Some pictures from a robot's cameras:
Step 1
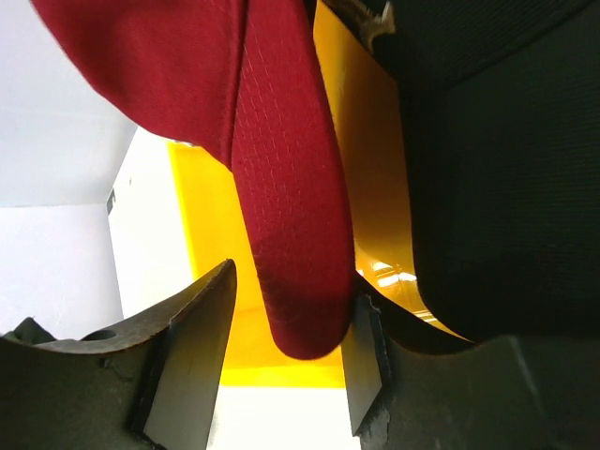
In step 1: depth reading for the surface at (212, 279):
0.12 m
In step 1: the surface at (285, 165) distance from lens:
0.11 m
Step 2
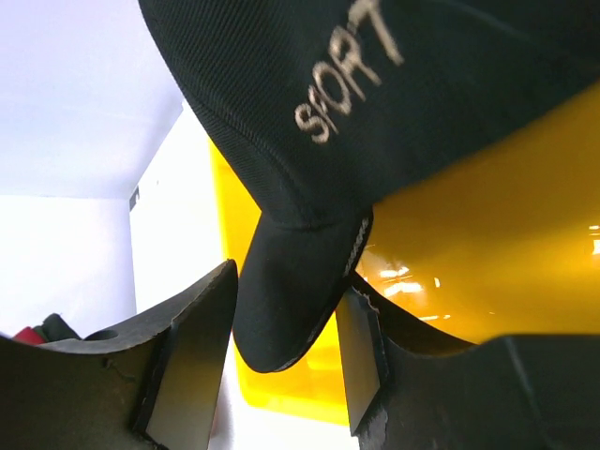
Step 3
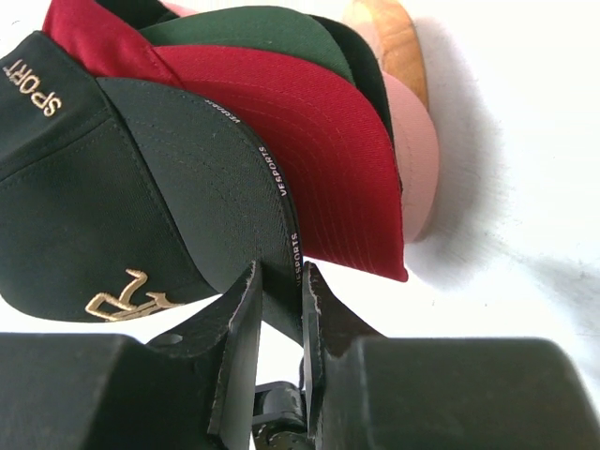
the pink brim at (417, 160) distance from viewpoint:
0.19 m
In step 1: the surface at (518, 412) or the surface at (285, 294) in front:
The surface at (518, 412)
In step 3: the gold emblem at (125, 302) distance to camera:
0.20 m
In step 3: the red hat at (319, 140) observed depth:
0.15 m
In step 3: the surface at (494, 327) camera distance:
0.17 m
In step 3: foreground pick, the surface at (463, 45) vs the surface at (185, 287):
The surface at (463, 45)
